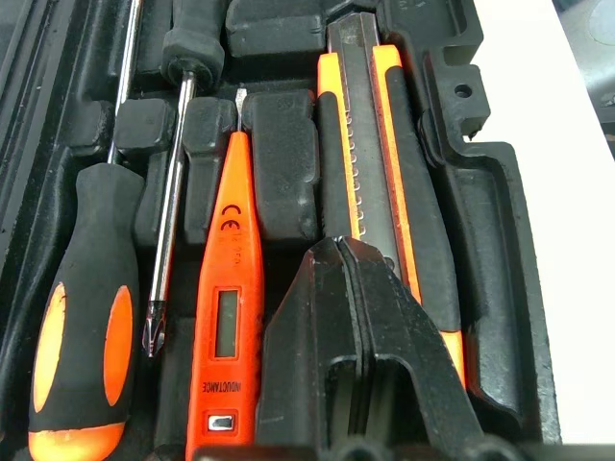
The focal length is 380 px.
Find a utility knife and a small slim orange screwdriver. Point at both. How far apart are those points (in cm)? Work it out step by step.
Utility knife: pixel (370, 162), depth ≈ 11.3 cm
Small slim orange screwdriver: pixel (222, 316), depth ≈ 9.5 cm
Gap in the image plane ≈ 5.8 cm
Depth gap = 11.3 - 9.5 = 1.8 cm
Distance = √(gap in the image plane² + depth gap²) = √(5.8² + 1.8²) = 6.1 cm
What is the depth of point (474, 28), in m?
0.118
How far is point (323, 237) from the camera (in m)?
0.108
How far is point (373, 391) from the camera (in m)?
0.061
